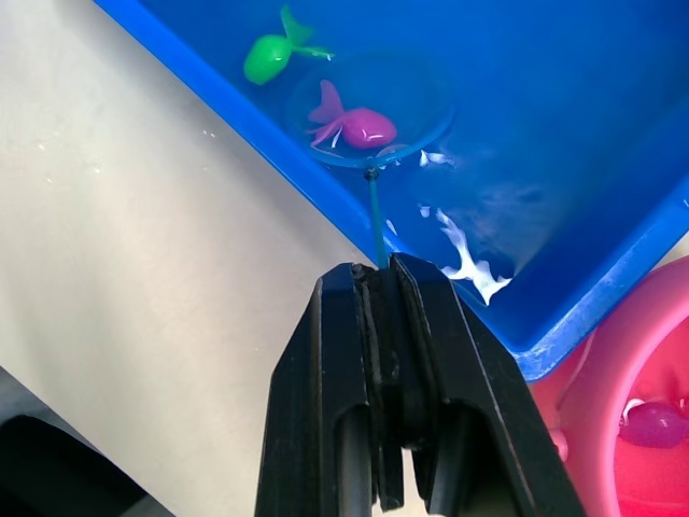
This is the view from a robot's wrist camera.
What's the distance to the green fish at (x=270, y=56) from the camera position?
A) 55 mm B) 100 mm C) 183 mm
C
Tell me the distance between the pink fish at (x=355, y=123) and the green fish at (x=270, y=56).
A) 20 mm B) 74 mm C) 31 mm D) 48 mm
D
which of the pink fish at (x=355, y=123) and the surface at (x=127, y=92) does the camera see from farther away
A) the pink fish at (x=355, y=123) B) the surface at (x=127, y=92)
B
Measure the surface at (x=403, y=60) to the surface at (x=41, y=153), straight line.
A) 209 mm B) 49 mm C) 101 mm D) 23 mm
A
